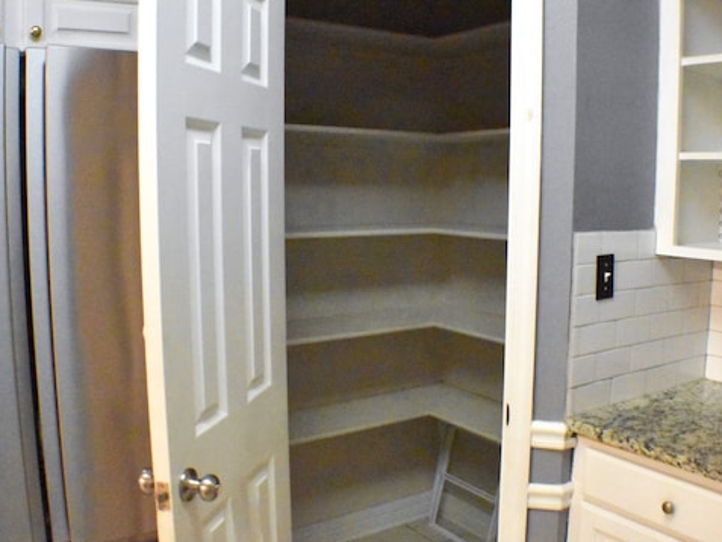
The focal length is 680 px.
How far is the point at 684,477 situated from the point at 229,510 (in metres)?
1.07

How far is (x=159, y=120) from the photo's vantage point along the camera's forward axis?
1.31 meters

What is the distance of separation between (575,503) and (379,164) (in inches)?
70.7

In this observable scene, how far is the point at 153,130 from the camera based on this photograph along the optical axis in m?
1.30

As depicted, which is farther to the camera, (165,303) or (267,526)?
(267,526)

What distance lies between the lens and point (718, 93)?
6.56ft

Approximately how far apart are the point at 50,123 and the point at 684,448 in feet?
5.54

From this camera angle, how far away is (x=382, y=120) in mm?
3164

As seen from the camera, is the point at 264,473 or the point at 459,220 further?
the point at 459,220

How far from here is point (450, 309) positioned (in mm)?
3217

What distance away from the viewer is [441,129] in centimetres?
328

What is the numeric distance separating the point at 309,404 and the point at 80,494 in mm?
1308

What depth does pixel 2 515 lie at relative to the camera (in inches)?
67.9

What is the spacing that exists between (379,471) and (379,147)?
1.50 m

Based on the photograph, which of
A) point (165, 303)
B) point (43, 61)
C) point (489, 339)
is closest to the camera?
point (165, 303)

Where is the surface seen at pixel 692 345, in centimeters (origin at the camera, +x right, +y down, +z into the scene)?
(104, 24, 208)

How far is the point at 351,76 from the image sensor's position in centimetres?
306

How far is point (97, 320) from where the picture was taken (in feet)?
5.72

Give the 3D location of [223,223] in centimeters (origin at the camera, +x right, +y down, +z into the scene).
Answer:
(-30, -10, 153)

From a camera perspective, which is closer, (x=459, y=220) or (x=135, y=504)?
(x=135, y=504)

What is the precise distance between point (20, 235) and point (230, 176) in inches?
22.0

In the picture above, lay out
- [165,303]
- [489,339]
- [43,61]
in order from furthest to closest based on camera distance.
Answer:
[489,339], [43,61], [165,303]

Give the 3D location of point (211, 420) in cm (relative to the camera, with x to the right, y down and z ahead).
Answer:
(-32, 32, 150)
